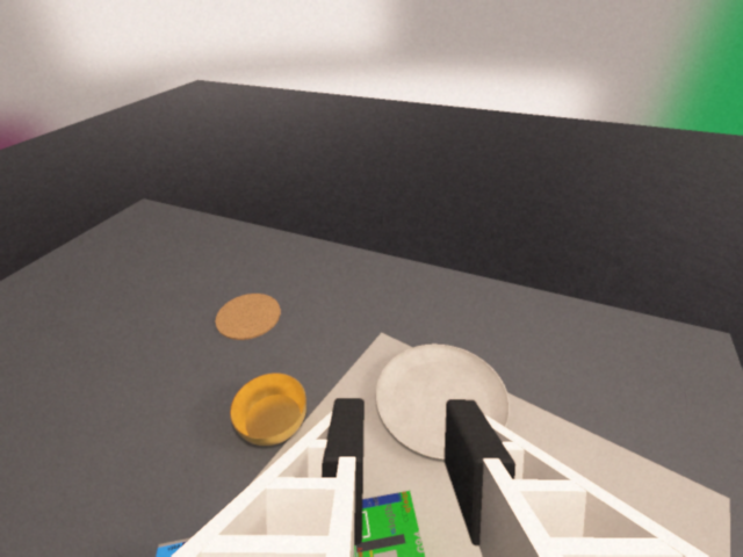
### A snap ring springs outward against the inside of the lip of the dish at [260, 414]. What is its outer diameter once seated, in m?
0.087

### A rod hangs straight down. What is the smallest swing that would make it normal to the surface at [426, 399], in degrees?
0

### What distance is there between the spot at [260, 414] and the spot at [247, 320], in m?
0.175

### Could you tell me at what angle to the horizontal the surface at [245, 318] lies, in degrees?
0

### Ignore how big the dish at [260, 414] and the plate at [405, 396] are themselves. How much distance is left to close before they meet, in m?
0.086

